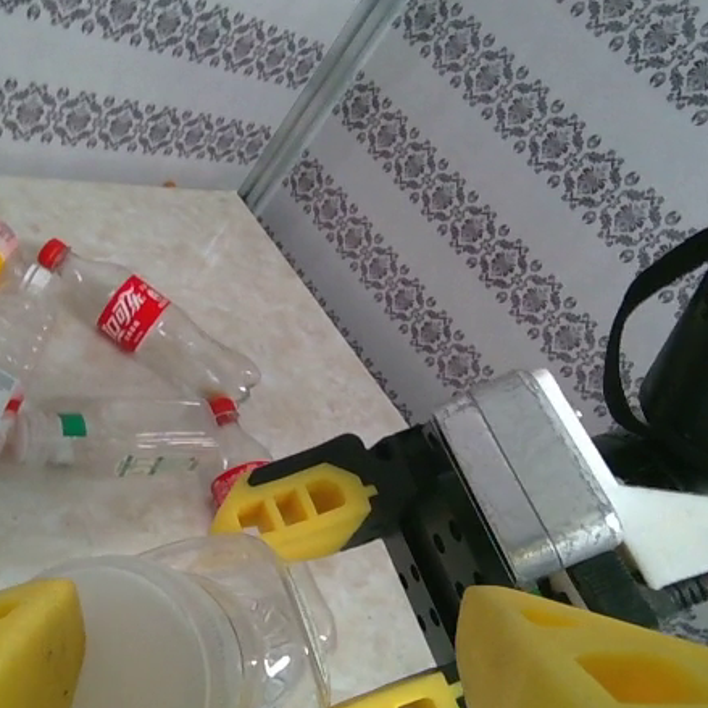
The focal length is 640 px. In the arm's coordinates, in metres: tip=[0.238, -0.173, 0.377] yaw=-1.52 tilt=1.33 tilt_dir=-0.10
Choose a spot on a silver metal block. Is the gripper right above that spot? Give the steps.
Silver metal block: pixel (531, 474)
Where the gripper would land: (203, 664)
Error right in the picture ≈ 0.054 m
Error up in the picture ≈ 0.039 m
Picture right, in the arm's axes = (cos(yaw), sin(yaw)) = (cos(-1.52), sin(-1.52)) = (0.051, -0.999)
Picture up, in the arm's axes = (-sin(yaw), cos(yaw)) = (0.999, 0.051)
Move = error right × picture right + error up × picture up = 0.054 × (0.051, -0.999) + 0.039 × (0.999, 0.051) = (0.042, -0.052) m
Target = tip + move = (0.238, -0.173) + (0.042, -0.052) = (0.280, -0.225) m
Length of the move = √(0.042² + (-0.052)²) = 0.067 m
Lined up (within 0.02 m)? 0.067 ≥ 0.02, so no
